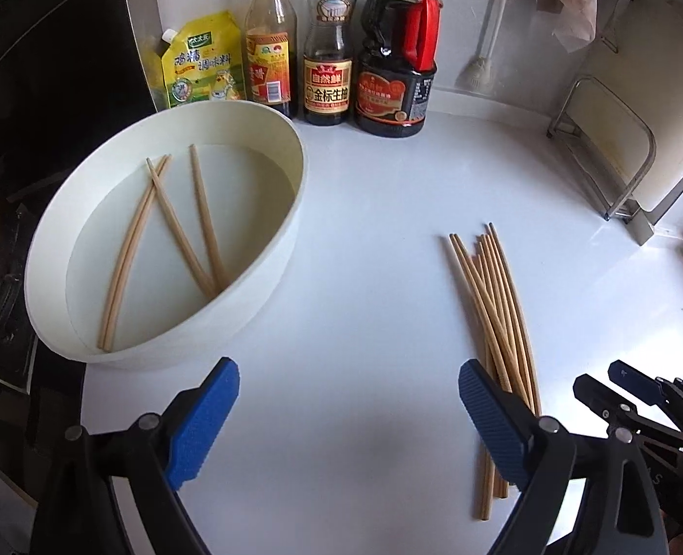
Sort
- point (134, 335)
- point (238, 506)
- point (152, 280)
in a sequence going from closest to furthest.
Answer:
point (238, 506) → point (134, 335) → point (152, 280)

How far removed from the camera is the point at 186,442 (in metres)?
0.067

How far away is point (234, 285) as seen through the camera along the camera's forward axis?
0.155m

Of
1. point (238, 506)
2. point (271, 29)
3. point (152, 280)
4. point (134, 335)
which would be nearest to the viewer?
point (238, 506)

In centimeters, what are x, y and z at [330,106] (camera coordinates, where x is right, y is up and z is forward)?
(-1.6, 22.3, 34.5)

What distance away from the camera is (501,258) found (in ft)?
0.890

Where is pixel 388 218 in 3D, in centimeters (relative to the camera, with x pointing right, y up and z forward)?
(4.7, 5.9, 29.1)

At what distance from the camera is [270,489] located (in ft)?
0.541

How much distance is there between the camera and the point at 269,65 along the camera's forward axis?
0.292 metres

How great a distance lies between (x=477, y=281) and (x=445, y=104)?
1.094ft

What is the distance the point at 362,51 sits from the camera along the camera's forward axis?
0.973 ft

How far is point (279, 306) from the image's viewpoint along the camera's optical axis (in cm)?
23.8

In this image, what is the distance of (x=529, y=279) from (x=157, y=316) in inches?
13.59

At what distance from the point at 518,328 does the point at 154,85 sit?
52.7 cm

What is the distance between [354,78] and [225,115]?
0.577 feet

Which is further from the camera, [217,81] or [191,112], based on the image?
[217,81]

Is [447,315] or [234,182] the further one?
[234,182]

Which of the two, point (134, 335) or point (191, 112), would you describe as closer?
point (134, 335)

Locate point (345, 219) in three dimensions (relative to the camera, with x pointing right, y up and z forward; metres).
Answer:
(0.004, 0.057, 0.288)

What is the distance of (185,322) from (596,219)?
0.513 m

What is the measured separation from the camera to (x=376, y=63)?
0.940 ft

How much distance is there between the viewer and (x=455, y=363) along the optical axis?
21.9 centimetres

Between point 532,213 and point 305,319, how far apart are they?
11.89 inches
